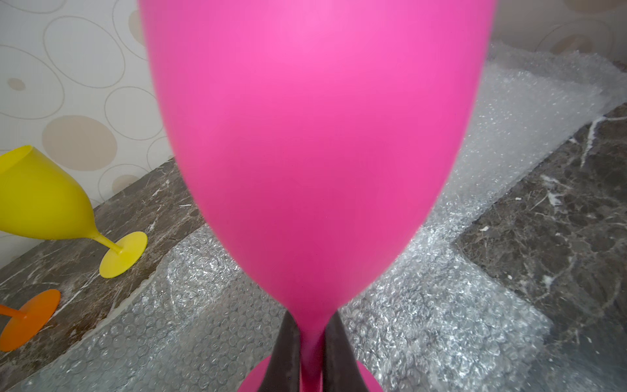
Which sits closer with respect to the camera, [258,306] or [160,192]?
[258,306]

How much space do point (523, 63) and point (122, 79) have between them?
753 millimetres

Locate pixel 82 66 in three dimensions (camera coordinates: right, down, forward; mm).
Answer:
(-418, -222, 402)

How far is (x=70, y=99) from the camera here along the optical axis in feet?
1.34

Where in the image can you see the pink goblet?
(315,135)

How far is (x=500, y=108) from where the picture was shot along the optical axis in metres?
0.31

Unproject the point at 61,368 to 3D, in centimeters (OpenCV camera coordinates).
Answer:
(-28.3, 18.4, 24.8)

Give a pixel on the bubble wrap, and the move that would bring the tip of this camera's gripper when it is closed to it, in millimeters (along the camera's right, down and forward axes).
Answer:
[440,306], offset (118, 43, 103)

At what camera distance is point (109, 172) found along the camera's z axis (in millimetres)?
484

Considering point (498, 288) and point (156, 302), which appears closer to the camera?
point (498, 288)

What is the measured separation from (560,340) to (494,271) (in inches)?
2.21

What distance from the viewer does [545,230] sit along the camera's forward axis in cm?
21.8

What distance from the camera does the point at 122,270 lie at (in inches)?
12.69

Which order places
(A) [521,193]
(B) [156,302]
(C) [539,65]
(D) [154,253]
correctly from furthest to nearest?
(C) [539,65]
(D) [154,253]
(B) [156,302]
(A) [521,193]

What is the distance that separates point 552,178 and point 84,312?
1.973 feet

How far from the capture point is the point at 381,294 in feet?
0.71

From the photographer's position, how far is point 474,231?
0.23 m

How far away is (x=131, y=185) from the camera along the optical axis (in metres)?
0.48

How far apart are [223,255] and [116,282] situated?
0.17 meters
